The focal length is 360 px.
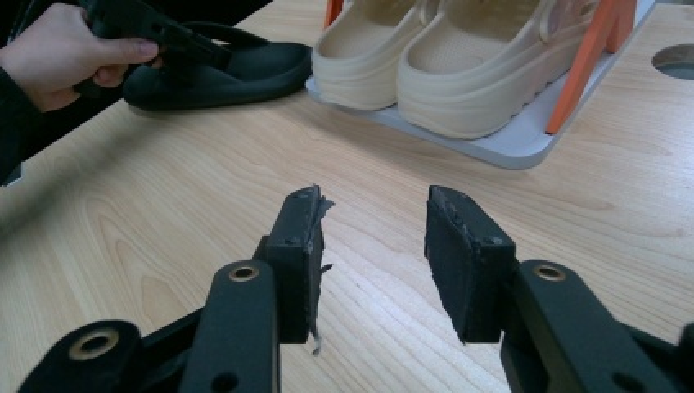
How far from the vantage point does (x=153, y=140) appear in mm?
396

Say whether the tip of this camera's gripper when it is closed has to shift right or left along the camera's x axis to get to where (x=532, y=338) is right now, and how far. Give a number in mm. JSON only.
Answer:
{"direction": "right", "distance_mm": 24}

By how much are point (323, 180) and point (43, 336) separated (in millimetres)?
234

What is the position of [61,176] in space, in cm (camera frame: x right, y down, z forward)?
(-32.0, -2.3, 39.7)

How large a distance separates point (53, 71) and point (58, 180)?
0.130 m

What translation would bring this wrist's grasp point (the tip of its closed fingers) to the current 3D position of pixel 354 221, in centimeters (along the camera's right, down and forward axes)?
(-0.3, 1.2, 14.0)

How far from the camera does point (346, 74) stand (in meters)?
0.279

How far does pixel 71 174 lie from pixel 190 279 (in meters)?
0.252

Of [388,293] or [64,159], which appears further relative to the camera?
[64,159]

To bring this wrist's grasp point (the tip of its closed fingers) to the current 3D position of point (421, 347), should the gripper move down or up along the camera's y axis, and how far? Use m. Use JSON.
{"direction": "down", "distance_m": 0.074}

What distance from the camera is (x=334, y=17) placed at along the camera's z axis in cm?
35.6

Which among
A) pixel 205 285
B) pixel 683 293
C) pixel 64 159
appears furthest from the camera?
pixel 64 159

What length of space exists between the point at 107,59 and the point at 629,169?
43.5 cm

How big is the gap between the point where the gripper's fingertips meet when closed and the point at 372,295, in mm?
114

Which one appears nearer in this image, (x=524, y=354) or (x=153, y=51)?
(x=524, y=354)

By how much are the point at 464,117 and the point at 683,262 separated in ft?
0.461

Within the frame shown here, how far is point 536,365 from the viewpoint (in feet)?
0.214

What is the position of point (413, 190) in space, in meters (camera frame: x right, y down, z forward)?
(0.048, -0.004, 0.257)

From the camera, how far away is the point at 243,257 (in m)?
0.256

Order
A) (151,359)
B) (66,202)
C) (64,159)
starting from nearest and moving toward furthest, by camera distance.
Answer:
(151,359) < (66,202) < (64,159)

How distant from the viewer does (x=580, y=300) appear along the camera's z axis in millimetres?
61

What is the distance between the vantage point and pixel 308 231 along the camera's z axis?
80 mm

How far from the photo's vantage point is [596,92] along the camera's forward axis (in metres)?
0.274

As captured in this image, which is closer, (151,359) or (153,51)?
(151,359)

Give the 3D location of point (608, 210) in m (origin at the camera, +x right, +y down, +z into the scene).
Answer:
(0.156, 0.009, 0.210)

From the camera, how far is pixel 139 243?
293 mm

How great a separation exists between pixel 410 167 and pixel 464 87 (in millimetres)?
71
